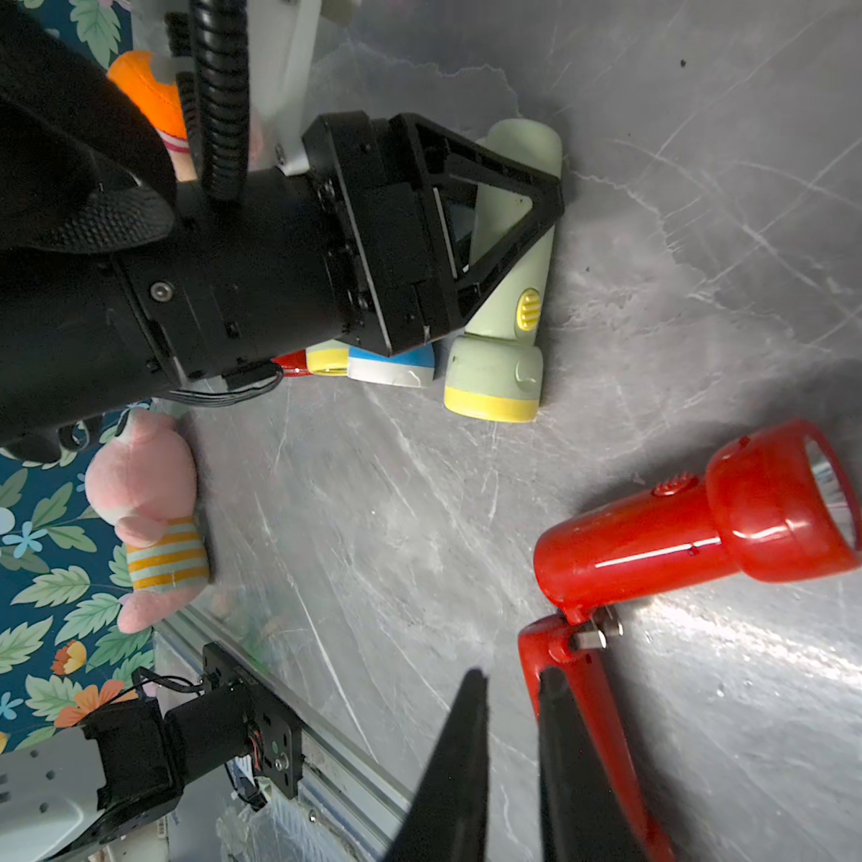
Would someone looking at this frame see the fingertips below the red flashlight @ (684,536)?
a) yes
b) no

a

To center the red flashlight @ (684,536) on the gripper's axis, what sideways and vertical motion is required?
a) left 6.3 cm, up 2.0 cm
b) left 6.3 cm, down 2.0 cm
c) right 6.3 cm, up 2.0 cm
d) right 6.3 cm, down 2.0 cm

d

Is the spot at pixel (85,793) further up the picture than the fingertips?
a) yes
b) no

b

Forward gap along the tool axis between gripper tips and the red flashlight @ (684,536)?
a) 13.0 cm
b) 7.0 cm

b

